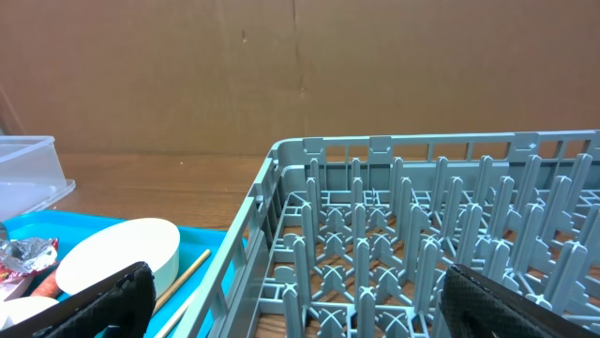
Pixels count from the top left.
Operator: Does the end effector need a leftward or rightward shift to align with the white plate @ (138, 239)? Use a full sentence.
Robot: Relative to the end effector, the white plate @ (138, 239) falls on the left.
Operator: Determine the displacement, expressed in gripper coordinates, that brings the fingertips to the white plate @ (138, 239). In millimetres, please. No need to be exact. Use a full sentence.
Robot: Using the gripper's own axes, the move from the fingertips to the white plate @ (138, 239) is 185mm to the left, 150mm down and 210mm forward.
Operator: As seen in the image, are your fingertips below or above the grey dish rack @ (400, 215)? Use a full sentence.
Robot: In the image, the fingertips are below the grey dish rack @ (400, 215).
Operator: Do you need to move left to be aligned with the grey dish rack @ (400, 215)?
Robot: No.
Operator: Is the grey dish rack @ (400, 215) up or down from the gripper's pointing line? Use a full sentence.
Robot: In the gripper frame, the vertical direction toward the grey dish rack @ (400, 215) is down.
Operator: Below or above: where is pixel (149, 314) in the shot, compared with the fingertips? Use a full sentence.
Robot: Pixel (149, 314) appears below the fingertips in the shot.
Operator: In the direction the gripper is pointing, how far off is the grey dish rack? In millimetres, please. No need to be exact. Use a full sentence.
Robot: The axial distance from the jaws to the grey dish rack is 237mm.
